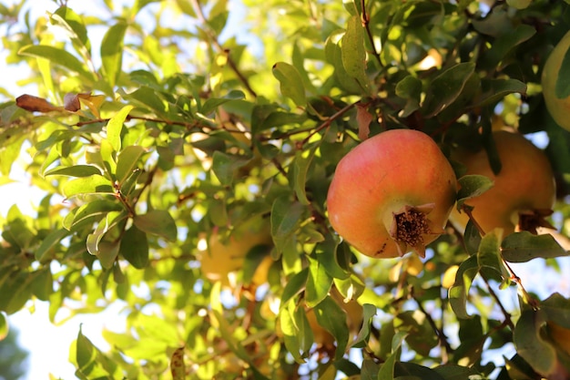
Q1. Would a 50 mm slot accommodate the ripe pomegranate at (391, 194) widthwise? Answer yes or no.
A1. no

Q2. What is the length of the green leaf at (355, 52) at its widest or tallest, whichever is longer? No need to be exact.
A2. 51 mm

Q3. Ignore everything else; how wide is the green leaf at (355, 52)? No need to be exact.
A3. 16 mm

Q4. If I'm looking through this camera, how far away is the green leaf at (355, 52)? No need to be exact.
A4. 574 mm

